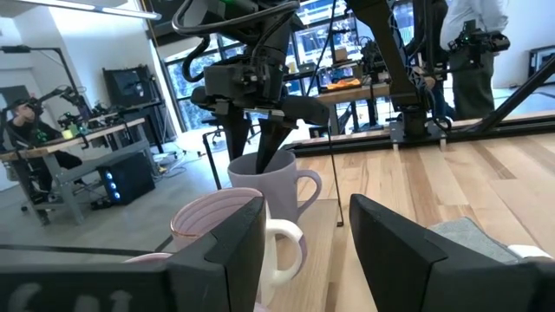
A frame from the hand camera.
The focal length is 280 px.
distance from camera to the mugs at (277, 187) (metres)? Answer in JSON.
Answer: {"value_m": 0.336}
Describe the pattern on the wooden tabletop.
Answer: It has light and darker wood-grain planks running side by side.
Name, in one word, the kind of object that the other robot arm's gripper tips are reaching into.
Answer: Mug
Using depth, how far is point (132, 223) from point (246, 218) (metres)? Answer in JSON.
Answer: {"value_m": 2.406}
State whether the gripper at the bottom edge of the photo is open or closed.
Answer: The gripper is open, with a gap between its two fingers.
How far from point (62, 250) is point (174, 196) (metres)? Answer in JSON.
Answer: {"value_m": 0.861}
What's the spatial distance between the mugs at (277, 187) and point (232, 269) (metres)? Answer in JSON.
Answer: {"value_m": 0.275}
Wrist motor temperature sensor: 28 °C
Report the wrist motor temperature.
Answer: 28 °C
